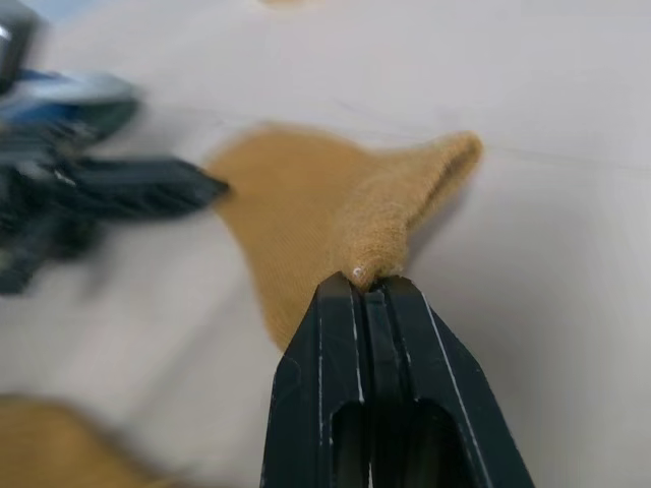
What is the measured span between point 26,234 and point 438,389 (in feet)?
0.636

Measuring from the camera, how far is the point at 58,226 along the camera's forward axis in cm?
18.5

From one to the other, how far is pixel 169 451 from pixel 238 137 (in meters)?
0.168

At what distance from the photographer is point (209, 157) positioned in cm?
22.5

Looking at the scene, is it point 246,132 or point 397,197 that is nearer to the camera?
point 397,197

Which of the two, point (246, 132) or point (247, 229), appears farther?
point (246, 132)

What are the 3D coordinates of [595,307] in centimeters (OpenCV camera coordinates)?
(8.3, 1.9, 11.9)

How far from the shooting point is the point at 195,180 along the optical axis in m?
0.186

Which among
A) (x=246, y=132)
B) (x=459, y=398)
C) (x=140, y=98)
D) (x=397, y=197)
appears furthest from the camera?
(x=140, y=98)

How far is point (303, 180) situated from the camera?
0.169m

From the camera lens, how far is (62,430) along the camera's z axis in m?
0.138

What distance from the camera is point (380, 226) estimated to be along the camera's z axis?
9.4cm

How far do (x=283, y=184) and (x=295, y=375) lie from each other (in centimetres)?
12.5

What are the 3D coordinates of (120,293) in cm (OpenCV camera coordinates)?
(-8.8, 2.2, 17.5)

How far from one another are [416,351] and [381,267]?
1.00 inches

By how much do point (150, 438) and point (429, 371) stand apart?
10.7 centimetres

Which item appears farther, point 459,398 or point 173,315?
point 173,315

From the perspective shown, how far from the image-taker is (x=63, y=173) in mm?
176

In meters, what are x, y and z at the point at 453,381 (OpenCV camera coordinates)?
(0.020, 0.020, 0.059)

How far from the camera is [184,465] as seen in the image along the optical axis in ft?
0.389

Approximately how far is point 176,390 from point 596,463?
12.3 cm

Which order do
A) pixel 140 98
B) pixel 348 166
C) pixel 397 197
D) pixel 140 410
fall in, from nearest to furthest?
pixel 397 197, pixel 140 410, pixel 348 166, pixel 140 98

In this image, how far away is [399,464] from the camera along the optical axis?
61 mm
